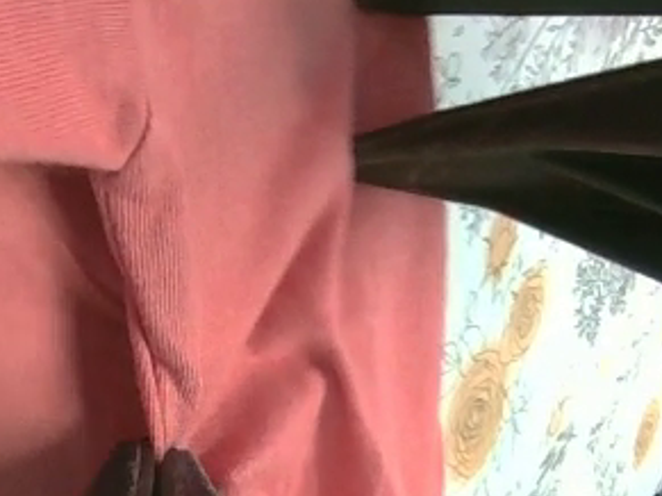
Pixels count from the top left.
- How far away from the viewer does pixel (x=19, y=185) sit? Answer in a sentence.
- The depth is 0.126 metres.
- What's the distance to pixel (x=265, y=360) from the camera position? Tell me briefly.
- 0.161 metres from the camera.
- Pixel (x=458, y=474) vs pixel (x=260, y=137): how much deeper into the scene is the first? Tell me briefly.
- About 0.131 metres further away.
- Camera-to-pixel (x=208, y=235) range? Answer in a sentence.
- It's roughly 0.146 metres from the lens.
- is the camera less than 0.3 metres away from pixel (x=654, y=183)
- Yes.
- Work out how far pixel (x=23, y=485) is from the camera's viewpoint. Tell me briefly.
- Roughly 0.132 metres.
